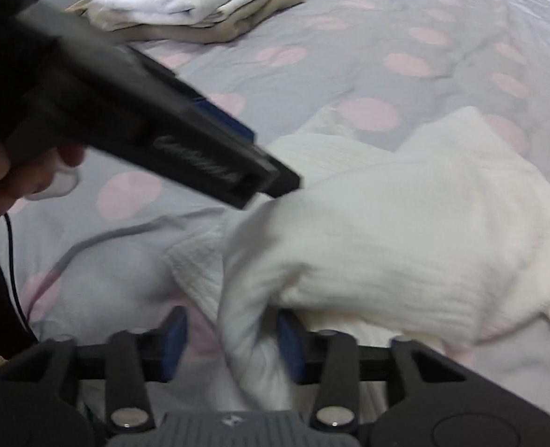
- sensor-to-surface at (472, 367) distance (millimetres): 217
- the surface at (44, 166)-the surface at (80, 367) closer to camera: surface at (80, 367)
- measured depth of the surface at (50, 304) (millimetres): 281
- the surface at (204, 71) z-depth (millimetres): 471
- nearer item, the surface at (493, 327) vs the surface at (461, 0): surface at (493, 327)
- the surface at (493, 327) distance from the surface at (204, 71) (millimetres): 473
